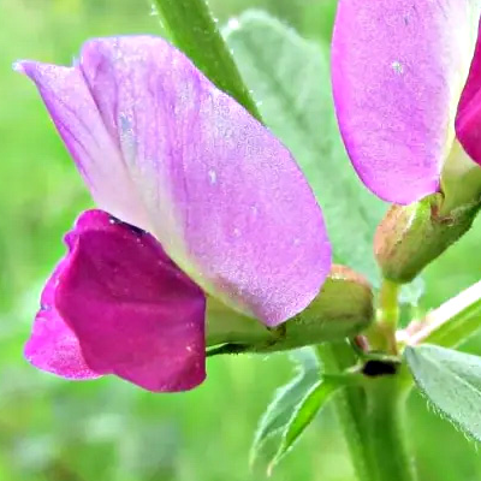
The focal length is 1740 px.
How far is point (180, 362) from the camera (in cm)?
8.6
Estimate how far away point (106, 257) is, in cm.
8.6
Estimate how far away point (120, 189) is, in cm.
8.8
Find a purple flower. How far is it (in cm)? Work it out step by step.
Location: (166, 219)
Endpoints: (154, 37), (174, 389)
Size in the image = √((174 - 154)² + (389 - 37)²) = 353 px
Actual size ≈ 1.7 cm
Distance from the camera = focal length · actual size / size in the image = 1740 · 1.7 / 353 = 8.4 cm
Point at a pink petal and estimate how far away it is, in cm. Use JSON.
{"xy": [403, 39], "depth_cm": 8.7}
